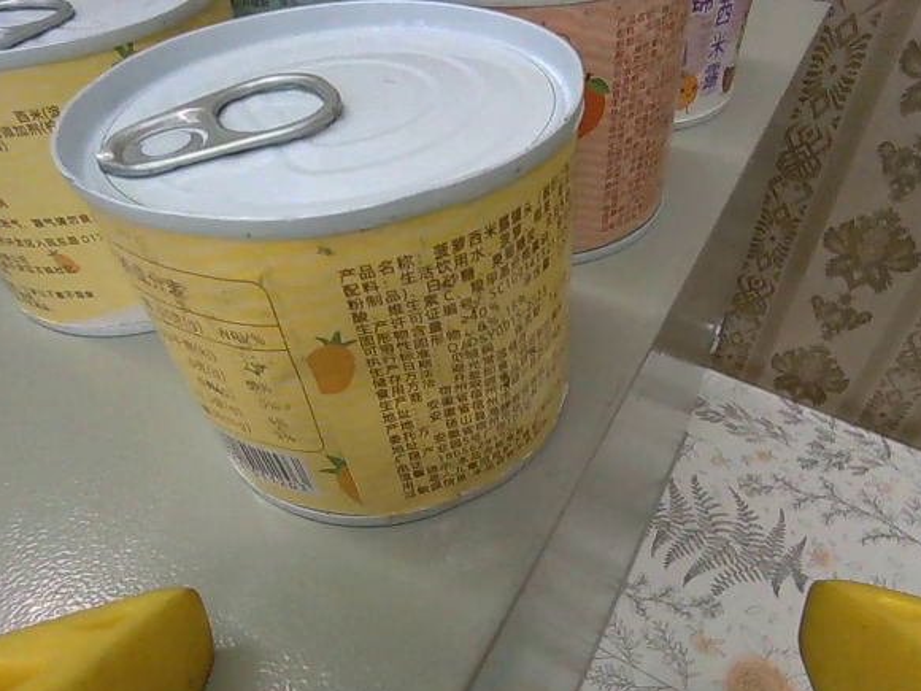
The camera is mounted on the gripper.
Q1. Which direction and how far sideways to align the fingertips with the yellow-labelled can seen at column 327, row 254? A rough figure will do.
A1. Left 2 centimetres

Q2. Say whether I should move up or down, in my camera's view, to point at the yellow-labelled can seen at column 327, row 254.
A2. Up

